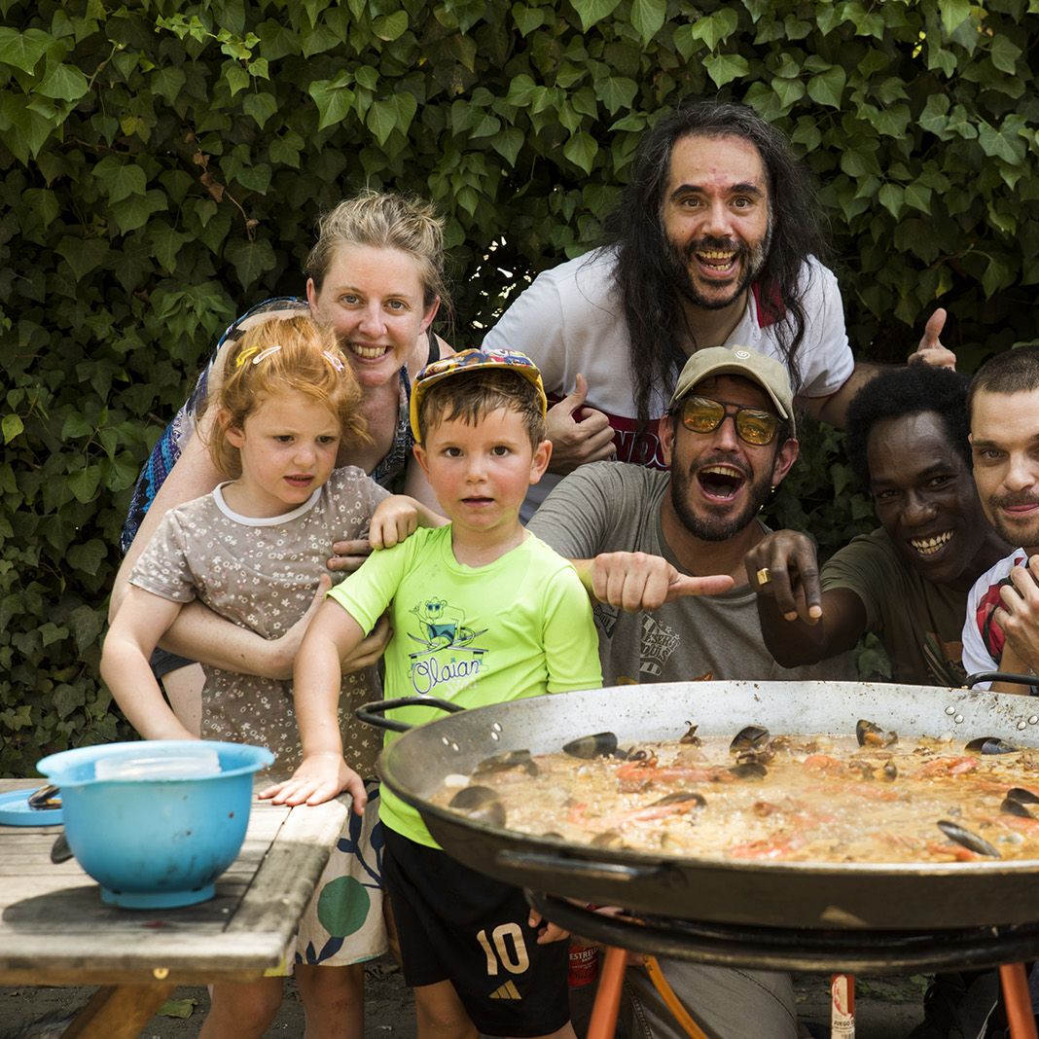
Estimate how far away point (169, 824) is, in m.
1.843
